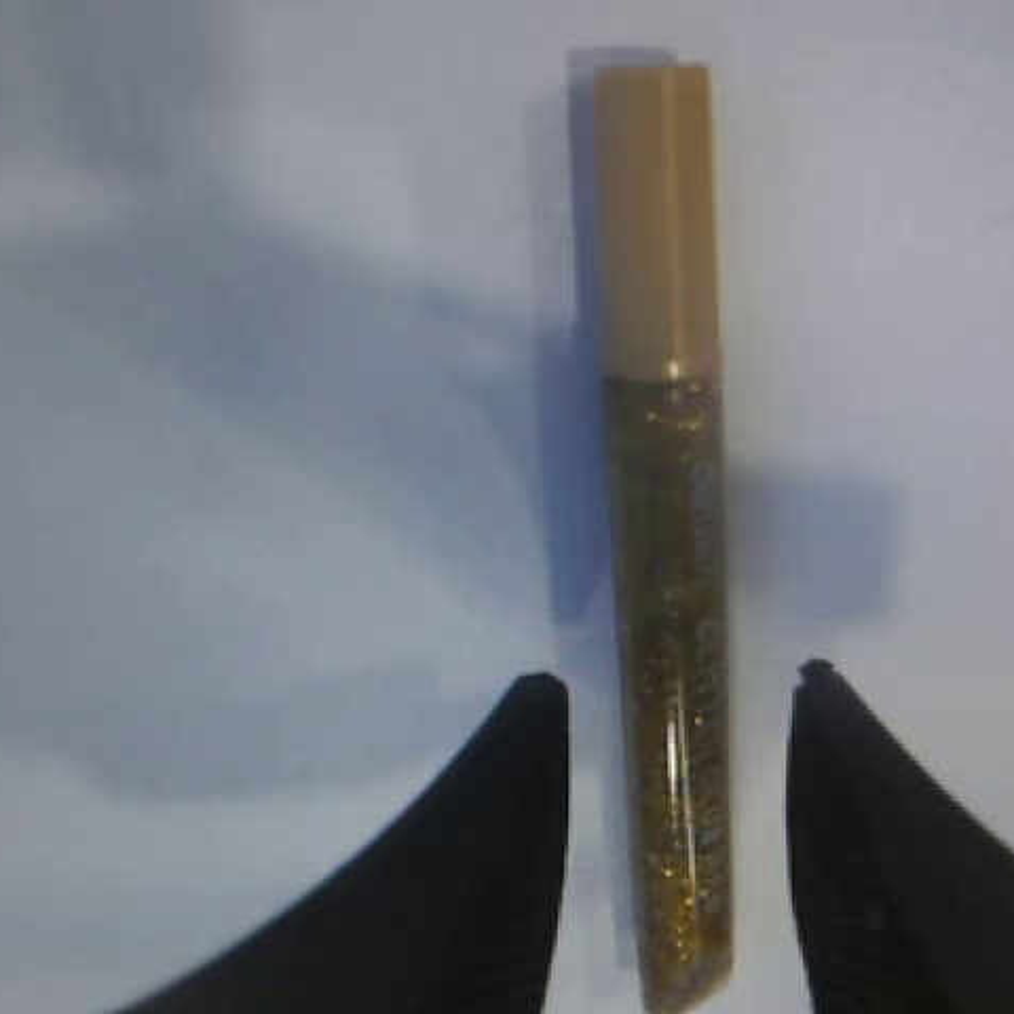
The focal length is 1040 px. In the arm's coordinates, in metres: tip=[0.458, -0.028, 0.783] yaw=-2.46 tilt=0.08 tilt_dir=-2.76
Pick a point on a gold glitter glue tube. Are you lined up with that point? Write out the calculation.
Gold glitter glue tube: pixel (662, 486)
Going straight down, the gripper lands at: (674, 689)
Error right in the image ≈ -0.001 m
Error up in the image ≈ 0.028 m
Image right, in the arm's axes = (cos(yaw), sin(yaw)) = (cos(-2.46), sin(-2.46)) = (-0.777, -0.630)
Image up, in the arm's axes = (-sin(yaw), cos(yaw)) = (0.630, -0.777)
Move = error right * image right + error up * image up = -0.001 * (-0.777, -0.630) + 0.028 * (0.630, -0.777) = (0.018, -0.021) m
Goal = tip + move = (0.458, -0.028) + (0.018, -0.021) = (0.476, -0.049) m
Length of the move = sqrt(0.018^2 + (-0.021)^2) = 0.028 m
Lined up (within 0.02 m)? 0.028 >= 0.02, so no
